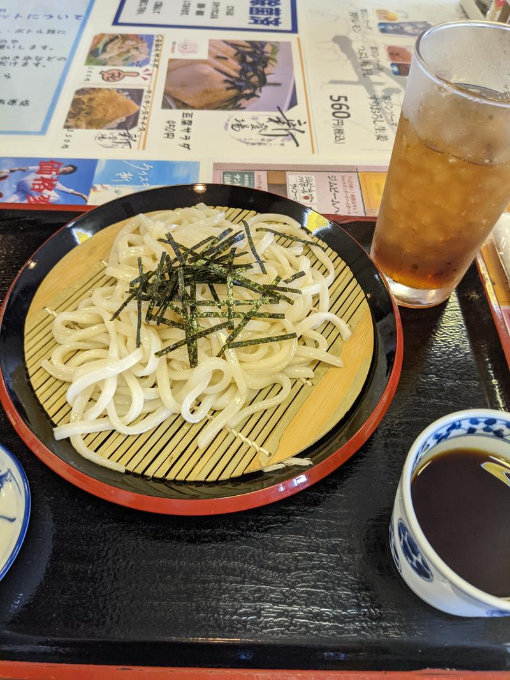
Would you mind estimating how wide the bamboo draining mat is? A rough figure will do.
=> 0.19 m.
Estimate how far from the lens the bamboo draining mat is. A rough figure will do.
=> 0.38 m.
